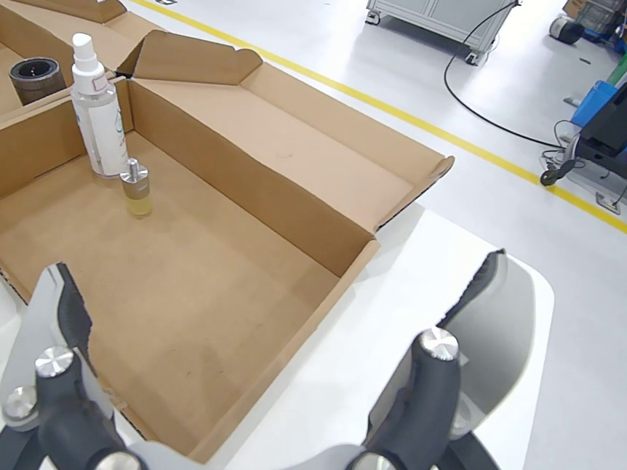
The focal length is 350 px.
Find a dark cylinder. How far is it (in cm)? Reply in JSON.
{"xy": [34, 78], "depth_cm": 35.6}
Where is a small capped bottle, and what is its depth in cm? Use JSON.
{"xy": [135, 190], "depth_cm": 33.0}
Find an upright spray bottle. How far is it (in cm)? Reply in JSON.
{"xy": [97, 110], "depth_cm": 31.6}
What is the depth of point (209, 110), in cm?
39.4
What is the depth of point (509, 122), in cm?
192.5
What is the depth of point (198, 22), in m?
2.167
